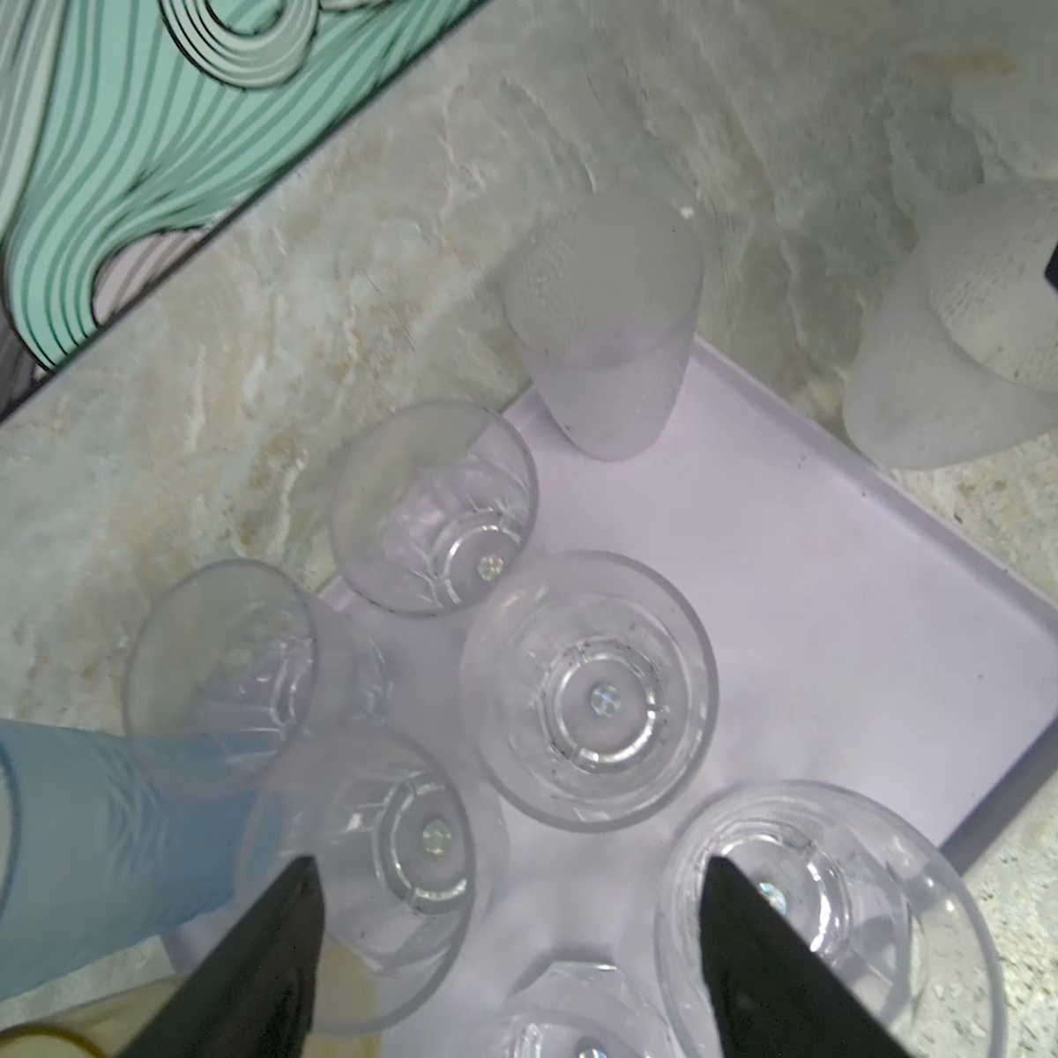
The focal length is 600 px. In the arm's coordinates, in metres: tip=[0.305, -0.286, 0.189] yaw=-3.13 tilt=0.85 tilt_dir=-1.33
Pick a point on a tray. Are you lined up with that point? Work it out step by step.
Tray: pixel (912, 685)
Going straight down, the gripper lands at: (580, 835)
Error right in the picture ~ 0.130 m
Error up in the picture ~ 0.049 m
Picture right, in the arm's axes = (cos(yaw), sin(yaw)) = (cos(-3.13), sin(-3.13)) = (-1.000, -0.012)
Picture up, in the arm's axes = (-sin(yaw), cos(yaw)) = (0.012, -1.000)
Move = error right * picture right + error up * picture up = 0.130 * (-1.000, -0.012) + 0.049 * (0.012, -1.000) = (-0.129, -0.051) m
Goal = tip + move = (0.305, -0.286) + (-0.129, -0.051) = (0.176, -0.337) m
Distance to move = sqrt((-0.129)**2 + (-0.051)**2) = 0.139 m
Lined up (within 0.02 m)? 0.139 >= 0.02, so no
